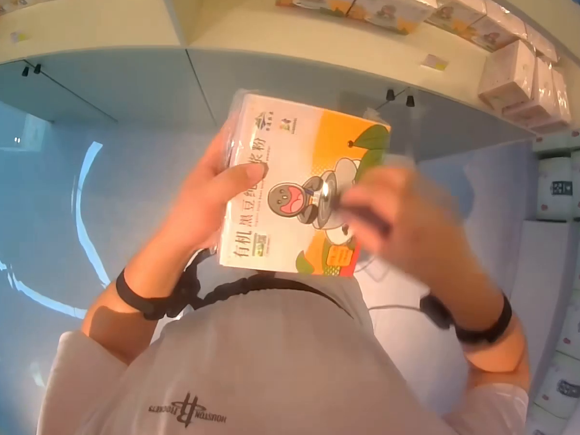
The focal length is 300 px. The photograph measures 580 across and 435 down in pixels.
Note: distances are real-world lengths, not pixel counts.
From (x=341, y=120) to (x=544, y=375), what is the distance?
2124mm

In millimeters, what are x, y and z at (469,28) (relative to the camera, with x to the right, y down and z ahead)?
(477, -509, 570)

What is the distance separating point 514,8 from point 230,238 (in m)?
0.500

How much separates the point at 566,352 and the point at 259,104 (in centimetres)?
221.5

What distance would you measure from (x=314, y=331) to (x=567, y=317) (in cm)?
198.1

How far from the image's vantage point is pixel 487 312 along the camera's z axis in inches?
9.97

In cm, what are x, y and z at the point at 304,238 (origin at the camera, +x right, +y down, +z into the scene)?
(1.5, 2.2, 30.3)

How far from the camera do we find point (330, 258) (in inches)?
12.40

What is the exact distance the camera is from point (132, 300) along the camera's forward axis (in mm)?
311

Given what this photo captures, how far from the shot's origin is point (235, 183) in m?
0.264

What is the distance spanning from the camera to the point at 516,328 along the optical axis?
257 millimetres

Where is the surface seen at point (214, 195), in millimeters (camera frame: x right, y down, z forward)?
(-70, -20, 267)

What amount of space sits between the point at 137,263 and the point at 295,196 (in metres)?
0.191

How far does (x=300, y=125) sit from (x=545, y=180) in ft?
6.860

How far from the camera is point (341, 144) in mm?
278

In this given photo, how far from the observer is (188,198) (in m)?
0.274

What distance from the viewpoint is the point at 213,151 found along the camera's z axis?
11.24 inches

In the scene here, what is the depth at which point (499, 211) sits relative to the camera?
5.154 ft
